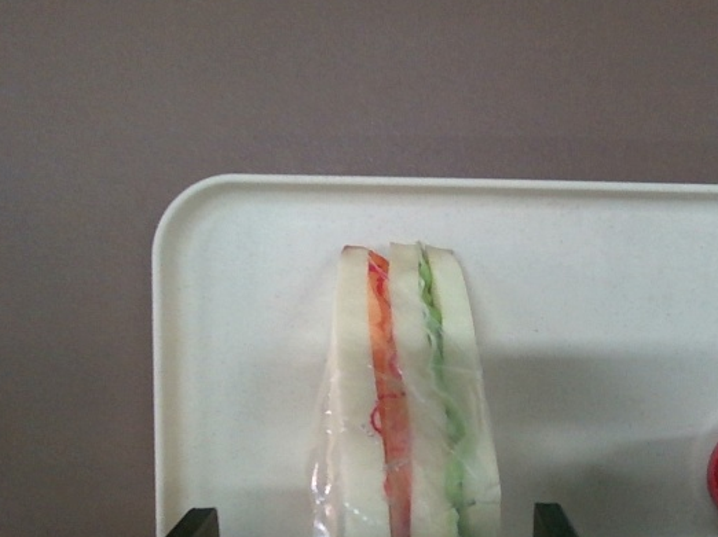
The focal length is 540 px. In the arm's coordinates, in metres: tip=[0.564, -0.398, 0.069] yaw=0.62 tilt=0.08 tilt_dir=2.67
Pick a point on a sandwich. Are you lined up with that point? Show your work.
Sandwich: pixel (402, 449)
Where the gripper would land: (373, 488)
Gap right in the image ≈ 0.010 m
Gap up in the image ≈ 0.016 m
Image right, in the arm's axes = (cos(yaw), sin(yaw)) = (cos(0.62), sin(0.62)) = (0.814, 0.581)
Image up, in the arm's axes = (-sin(yaw), cos(yaw)) = (-0.581, 0.814)
Move = gap right · image right + gap up · image up = 0.010 · (0.814, 0.581) + 0.016 · (-0.581, 0.814) = (-0.001, 0.019) m
New position = tip + move = (0.564, -0.398) + (-0.001, 0.019) = (0.563, -0.379) m
Distance to move = √((-0.001)² + 0.019²) = 0.019 m
Lined up (within 0.02 m)? 0.019 < 0.02, so yes
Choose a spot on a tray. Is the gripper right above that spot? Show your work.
Tray: pixel (629, 312)
Where the gripper would land: (373, 488)
Gap right in the image ≈ 0.100 m
Gap up in the image ≈ 0.049 m
Image right, in the arm's axes = (cos(yaw), sin(yaw)) = (cos(0.62), sin(0.62)) = (0.814, 0.581)
Image up, in the arm's axes = (-sin(yaw), cos(yaw)) = (-0.581, 0.814)
Move = gap right · image right + gap up · image up = 0.100 · (0.814, 0.581) + 0.049 · (-0.581, 0.814) = (0.053, 0.098) m
New position = tip + move = (0.564, -0.398) + (0.053, 0.098) = (0.617, -0.300) m
Distance to move = √(0.053² + 0.098²) = 0.111 m
Lined up (within 0.02 m)? 0.111 ≥ 0.02, so no
